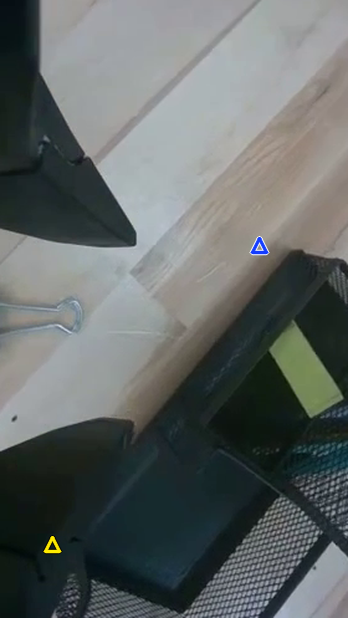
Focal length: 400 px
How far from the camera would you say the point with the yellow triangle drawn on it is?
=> 2.6 inches
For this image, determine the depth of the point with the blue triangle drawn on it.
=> 8.5 inches
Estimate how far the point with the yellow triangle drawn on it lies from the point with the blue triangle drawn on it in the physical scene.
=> 7.0 inches
